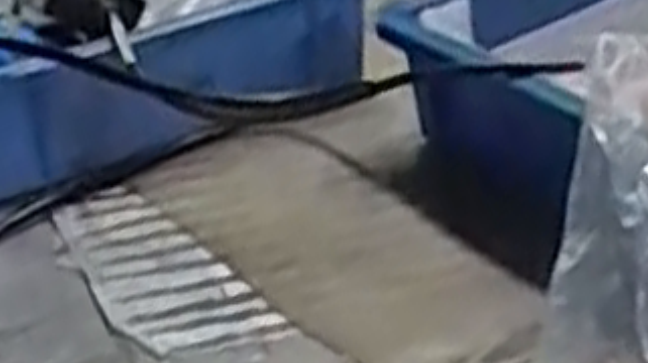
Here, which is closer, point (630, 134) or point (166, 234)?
point (630, 134)

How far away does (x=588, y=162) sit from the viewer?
21.05 inches

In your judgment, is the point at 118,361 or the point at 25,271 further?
the point at 25,271

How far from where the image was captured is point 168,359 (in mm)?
601

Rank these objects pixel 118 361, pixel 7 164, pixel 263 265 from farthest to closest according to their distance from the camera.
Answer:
pixel 7 164
pixel 263 265
pixel 118 361

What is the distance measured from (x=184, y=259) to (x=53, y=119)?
12.3 cm

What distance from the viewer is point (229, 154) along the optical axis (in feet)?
2.590

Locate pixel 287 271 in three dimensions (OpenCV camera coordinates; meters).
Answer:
(-0.017, 0.042, 0.659)

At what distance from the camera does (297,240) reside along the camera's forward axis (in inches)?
26.79

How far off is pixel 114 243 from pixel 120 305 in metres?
0.061

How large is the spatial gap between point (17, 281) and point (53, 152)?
0.353ft

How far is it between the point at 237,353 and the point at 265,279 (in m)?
0.063

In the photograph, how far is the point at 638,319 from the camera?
0.502m

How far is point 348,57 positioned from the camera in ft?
2.813

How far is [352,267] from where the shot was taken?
656 mm

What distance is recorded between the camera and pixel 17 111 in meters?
0.727

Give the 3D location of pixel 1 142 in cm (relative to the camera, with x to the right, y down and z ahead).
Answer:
(-17.0, -2.1, 73.8)

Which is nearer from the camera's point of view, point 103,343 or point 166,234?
point 103,343

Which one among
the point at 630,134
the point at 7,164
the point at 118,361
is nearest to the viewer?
the point at 630,134

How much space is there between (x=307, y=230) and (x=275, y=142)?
0.098 meters

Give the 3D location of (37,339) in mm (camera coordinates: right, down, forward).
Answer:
(-127, 70, 616)

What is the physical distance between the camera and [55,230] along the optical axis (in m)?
0.715

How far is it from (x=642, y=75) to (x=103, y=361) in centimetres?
25.3
